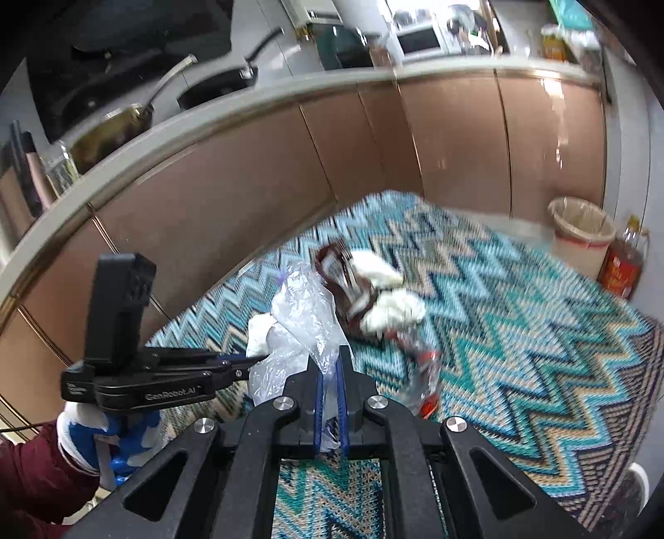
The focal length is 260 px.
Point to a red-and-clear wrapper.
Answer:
[425,373]

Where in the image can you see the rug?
(519, 332)

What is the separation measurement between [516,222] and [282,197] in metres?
1.008

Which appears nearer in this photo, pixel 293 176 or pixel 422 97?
pixel 293 176

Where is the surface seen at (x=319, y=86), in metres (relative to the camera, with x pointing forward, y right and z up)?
(0.570, -0.024, 0.592)

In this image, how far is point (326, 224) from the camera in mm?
486

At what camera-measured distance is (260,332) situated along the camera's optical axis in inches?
7.86

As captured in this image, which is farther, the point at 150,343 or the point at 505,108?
the point at 505,108

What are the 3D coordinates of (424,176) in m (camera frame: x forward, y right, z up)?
(1.090, 0.467, 0.547)

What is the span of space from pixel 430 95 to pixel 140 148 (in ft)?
3.416

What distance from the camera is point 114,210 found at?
13.40 inches

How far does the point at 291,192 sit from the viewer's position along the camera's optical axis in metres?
0.628

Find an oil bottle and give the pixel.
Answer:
(623,270)

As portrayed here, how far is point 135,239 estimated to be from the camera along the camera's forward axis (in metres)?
0.389

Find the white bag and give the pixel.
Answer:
(259, 332)

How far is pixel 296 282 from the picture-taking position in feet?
0.525

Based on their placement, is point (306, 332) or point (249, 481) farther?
point (306, 332)

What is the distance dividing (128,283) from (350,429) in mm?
152

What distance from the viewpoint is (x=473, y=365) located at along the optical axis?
7.52 inches

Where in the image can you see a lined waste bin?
(581, 232)

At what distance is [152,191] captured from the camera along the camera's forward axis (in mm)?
387

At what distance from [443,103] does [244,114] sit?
0.809 meters
